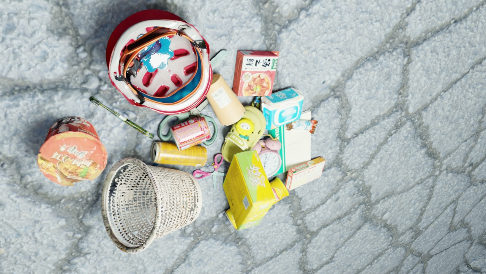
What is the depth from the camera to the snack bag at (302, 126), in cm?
108.1
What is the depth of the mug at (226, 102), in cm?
91.2
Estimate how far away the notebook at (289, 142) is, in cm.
113.0
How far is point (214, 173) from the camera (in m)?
1.048
